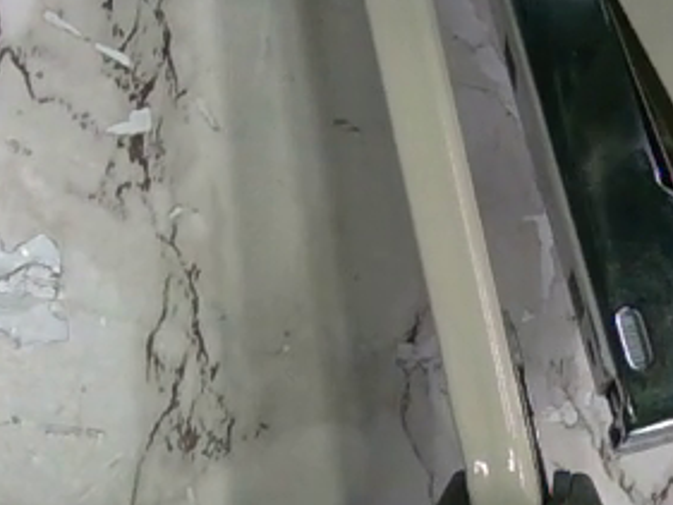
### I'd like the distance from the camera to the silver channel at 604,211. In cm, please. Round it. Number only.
13

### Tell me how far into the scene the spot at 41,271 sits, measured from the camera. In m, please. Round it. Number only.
0.14

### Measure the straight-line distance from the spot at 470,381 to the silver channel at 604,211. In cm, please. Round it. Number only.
3

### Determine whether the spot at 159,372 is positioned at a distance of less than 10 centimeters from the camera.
no

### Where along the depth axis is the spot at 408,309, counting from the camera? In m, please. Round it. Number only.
0.17

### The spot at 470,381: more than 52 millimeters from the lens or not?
yes

